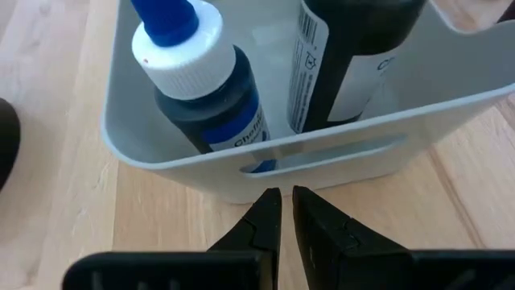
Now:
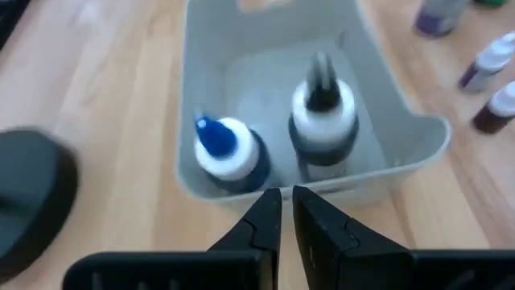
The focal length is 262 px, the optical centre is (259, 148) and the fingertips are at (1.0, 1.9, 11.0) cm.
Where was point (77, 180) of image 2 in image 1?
[20, 138]
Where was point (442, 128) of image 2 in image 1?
out of view
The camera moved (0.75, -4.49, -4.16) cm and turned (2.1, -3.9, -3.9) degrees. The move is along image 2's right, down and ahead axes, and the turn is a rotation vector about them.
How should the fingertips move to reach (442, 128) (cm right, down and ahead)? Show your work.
Same point in image 1: out of view, so can't triangulate
Depth ≈ 12.6 cm
Right of the camera = (x - centre x) × depth / focal length = (442 - 259) × 12.6 / 262 = 8.8 cm
Down from the camera = (y - centre y) × depth / focal length = (128 - 148) × 12.6 / 262 = -1.0 cm
From the fingertips = (right, down, depth) - fingertips = (8.8, -1.0, 12.6) - (1.0, 1.9, 11.0) = (7.8, -2.9, 1.6) cm
Is that point where the fingertips would close? no
